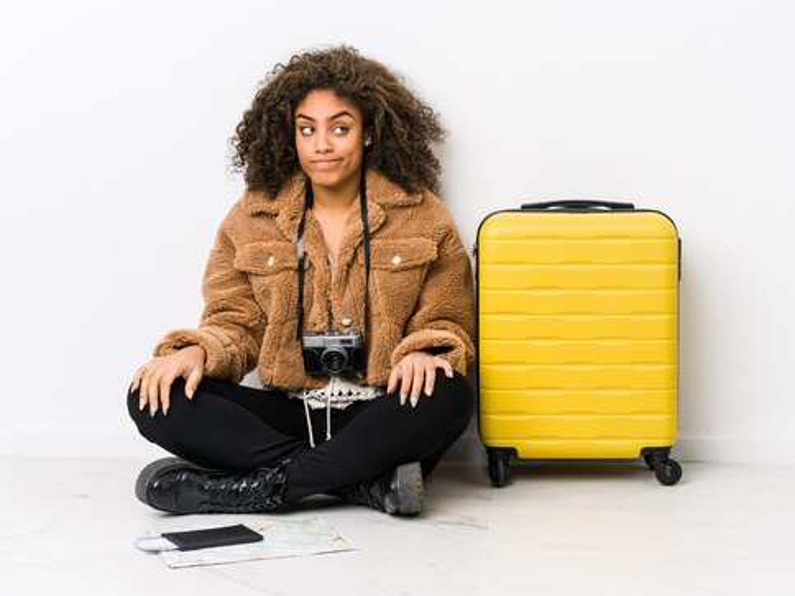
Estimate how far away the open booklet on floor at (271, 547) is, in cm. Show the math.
Edges: (153, 554), (340, 533)
Physical size: about 30.1 cm
Size in pixels = sqrt((340 - 153)^2 + (554 - 533)^2) = 188 px
Focal length: about 1250 px
Distance = focal length * physical size / size in pixels = 1250 * 30.1 / 188 = 200.1 cm
